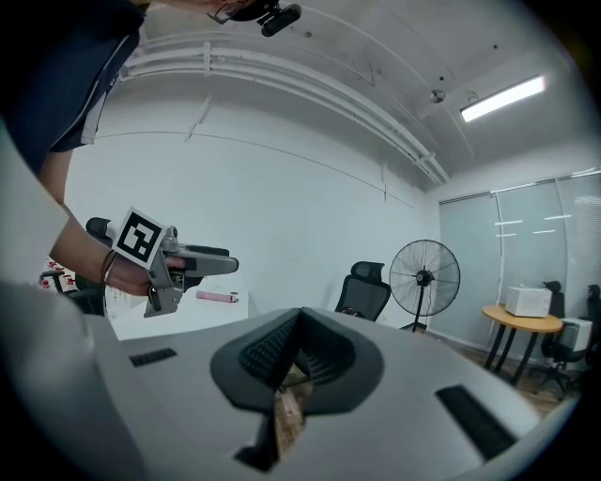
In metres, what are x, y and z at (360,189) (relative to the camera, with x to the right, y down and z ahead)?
(0.727, -0.594, 1.585)

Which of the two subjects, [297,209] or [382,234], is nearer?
[297,209]

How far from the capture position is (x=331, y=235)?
1.425 metres

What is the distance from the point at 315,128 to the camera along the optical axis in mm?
1450

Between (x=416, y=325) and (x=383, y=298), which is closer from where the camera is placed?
(x=383, y=298)

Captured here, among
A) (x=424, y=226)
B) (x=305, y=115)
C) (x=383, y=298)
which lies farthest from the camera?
(x=424, y=226)

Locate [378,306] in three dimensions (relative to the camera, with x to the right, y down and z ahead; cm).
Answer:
(56.6, 49.1, 88.1)

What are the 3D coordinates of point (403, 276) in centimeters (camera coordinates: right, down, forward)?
(106.3, 39.5, 124.2)

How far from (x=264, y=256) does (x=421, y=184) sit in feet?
9.986

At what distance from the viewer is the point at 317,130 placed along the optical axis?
145.4 centimetres

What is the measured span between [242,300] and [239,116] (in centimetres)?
178.7

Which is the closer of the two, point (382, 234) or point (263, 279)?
point (263, 279)

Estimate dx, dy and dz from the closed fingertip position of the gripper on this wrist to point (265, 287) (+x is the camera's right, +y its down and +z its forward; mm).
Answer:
(-299, 376, 1084)

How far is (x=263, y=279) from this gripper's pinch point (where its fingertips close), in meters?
1.169

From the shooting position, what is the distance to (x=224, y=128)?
1115mm

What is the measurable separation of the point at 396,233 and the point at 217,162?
230.9cm

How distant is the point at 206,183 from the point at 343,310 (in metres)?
1.644

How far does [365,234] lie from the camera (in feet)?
5.162

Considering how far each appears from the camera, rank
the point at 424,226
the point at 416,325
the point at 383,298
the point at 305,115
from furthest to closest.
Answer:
1. the point at 424,226
2. the point at 305,115
3. the point at 416,325
4. the point at 383,298

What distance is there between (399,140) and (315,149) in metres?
1.096

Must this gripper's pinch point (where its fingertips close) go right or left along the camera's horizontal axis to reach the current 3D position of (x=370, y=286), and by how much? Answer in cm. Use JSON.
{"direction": "right", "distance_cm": 57.0}

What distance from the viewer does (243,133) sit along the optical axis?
1.180m

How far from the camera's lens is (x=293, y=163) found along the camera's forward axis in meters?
1.331

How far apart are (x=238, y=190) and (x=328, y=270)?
1137 mm

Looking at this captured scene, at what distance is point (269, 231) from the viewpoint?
4.040 ft

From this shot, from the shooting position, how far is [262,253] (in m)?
1.201

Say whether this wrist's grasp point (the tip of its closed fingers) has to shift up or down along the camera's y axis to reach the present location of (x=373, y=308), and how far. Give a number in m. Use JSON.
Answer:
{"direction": "down", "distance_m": 0.465}
